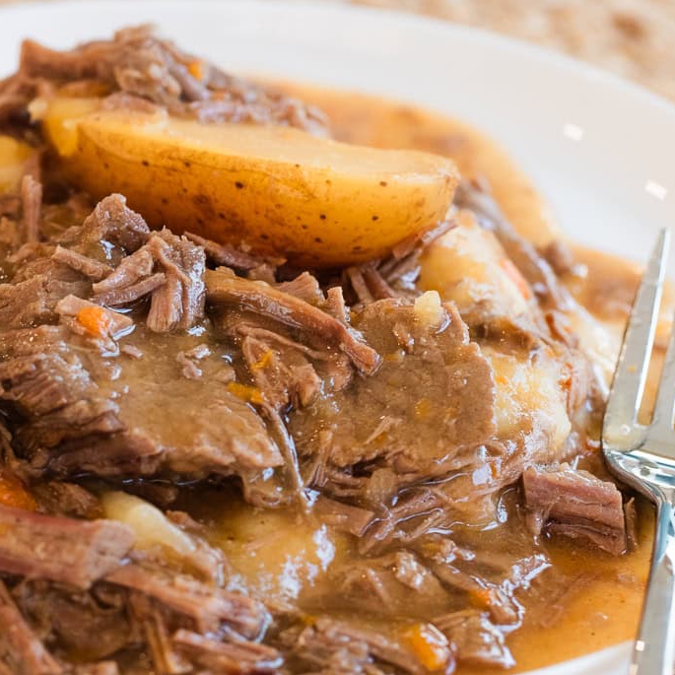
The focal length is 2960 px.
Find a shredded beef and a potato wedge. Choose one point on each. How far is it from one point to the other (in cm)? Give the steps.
Shredded beef: at (123, 410), depth ≈ 46.6 cm
Potato wedge: at (254, 181), depth ≈ 50.5 cm
Offset in the image plane ≈ 4.1 cm
Depth offset = 50.5 − 46.6 = 3.9 cm
Straight-line distance = √(offset in the image plane² + depth offset²) = √(4.1² + 3.9²) = 5.7 cm
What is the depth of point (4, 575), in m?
0.453
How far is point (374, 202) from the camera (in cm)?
50.3
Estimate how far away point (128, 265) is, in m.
0.487
